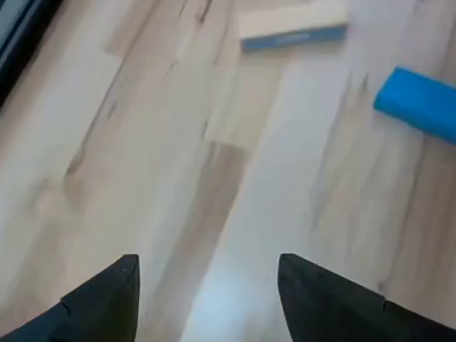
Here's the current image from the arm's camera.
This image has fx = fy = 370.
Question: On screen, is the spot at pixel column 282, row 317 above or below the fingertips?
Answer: In the 2D image, the spot at pixel column 282, row 317 is below the fingertips.

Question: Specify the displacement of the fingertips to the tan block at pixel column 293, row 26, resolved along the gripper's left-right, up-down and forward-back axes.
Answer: The move is 7.5 centimetres to the right, 8.8 centimetres up and 19.6 centimetres forward.

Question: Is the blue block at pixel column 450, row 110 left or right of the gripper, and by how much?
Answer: Close to 15.0 centimetres to the right.

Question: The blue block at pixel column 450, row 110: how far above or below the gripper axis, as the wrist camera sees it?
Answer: Just 3.7 centimetres up.

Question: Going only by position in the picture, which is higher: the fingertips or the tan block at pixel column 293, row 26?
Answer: In the picture, the tan block at pixel column 293, row 26 appears higher than the fingertips.

